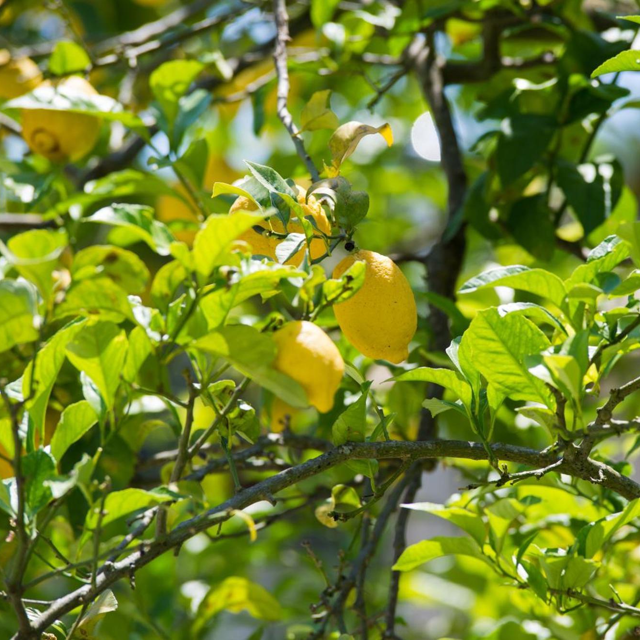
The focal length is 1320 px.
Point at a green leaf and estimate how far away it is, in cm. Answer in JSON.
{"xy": [75, 103], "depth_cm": 123.6}
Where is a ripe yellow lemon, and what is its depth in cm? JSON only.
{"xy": [378, 308], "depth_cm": 95.0}
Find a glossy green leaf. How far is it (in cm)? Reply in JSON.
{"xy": [436, 551], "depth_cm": 102.0}
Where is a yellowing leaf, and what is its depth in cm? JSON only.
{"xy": [238, 602], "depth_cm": 132.8}
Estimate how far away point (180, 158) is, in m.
1.28
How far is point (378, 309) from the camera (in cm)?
95.0
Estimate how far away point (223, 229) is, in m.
0.84
